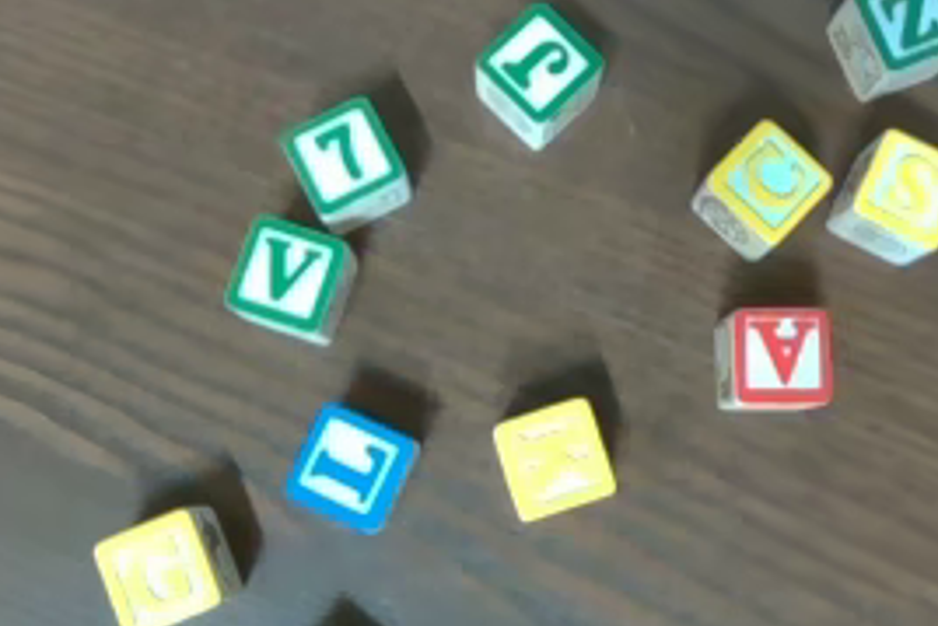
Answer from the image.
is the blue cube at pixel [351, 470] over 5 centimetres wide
no
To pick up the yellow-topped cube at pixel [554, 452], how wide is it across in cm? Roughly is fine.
approx. 3 centimetres
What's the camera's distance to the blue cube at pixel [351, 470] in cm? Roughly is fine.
approx. 34 centimetres
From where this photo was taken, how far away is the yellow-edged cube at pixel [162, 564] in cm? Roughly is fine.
approx. 33 centimetres
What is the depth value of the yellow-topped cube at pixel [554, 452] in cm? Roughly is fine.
approx. 34 centimetres
